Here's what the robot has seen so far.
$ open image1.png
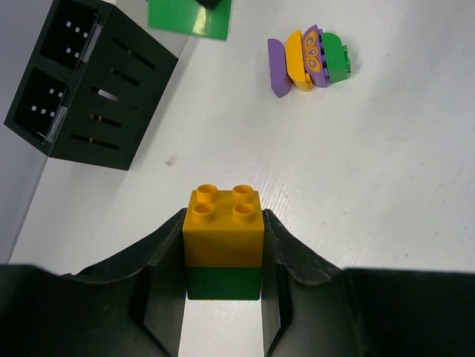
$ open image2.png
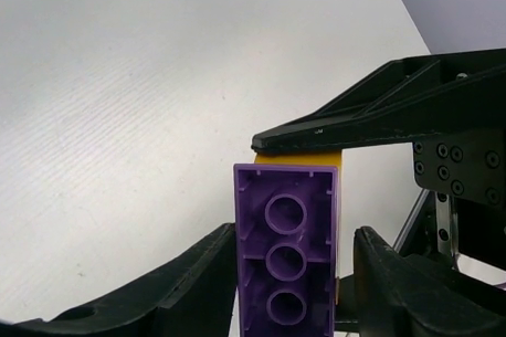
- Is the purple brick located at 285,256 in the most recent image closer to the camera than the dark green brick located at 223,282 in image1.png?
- No
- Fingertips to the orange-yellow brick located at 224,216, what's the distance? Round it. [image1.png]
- 3 centimeters
